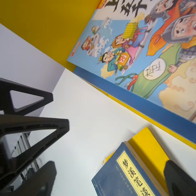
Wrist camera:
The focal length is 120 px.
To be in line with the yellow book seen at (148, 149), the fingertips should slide 8 cm to the right.
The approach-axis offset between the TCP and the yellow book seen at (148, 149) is 12 cm.
